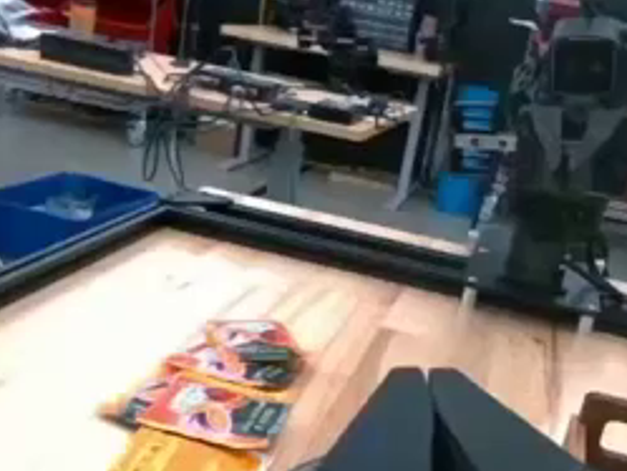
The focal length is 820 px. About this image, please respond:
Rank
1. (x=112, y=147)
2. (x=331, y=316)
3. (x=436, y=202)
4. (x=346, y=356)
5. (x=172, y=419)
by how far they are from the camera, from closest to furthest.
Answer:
(x=172, y=419)
(x=346, y=356)
(x=331, y=316)
(x=112, y=147)
(x=436, y=202)

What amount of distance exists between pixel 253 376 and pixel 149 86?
1723 millimetres

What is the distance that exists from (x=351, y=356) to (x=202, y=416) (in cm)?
16.0

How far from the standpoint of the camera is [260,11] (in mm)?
4948

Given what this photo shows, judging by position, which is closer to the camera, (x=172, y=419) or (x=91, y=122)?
(x=172, y=419)

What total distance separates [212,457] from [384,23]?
458.5 cm

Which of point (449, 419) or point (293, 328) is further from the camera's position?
point (293, 328)

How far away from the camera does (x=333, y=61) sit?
14.589ft

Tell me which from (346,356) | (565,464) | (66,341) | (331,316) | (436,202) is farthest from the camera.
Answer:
(436,202)

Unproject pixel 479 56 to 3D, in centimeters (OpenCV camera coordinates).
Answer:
(96.6, -103.1, 472.1)

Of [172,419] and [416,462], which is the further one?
[172,419]

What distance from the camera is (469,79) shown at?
4.75m

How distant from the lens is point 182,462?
0.43m

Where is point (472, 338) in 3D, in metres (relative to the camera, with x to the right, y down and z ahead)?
(0.131, 0.086, 0.666)

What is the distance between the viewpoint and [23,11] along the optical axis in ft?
9.43

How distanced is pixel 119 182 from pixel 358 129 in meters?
1.63

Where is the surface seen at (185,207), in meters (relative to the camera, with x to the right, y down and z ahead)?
(-0.131, -0.028, 0.846)

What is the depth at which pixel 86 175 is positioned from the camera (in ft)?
11.27

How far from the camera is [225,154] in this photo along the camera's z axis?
14.053 feet

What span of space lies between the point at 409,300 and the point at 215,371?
0.25 meters

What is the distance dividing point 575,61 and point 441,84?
407.3 centimetres

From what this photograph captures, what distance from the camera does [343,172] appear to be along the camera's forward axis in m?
4.85

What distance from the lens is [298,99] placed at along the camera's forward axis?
88.97 inches
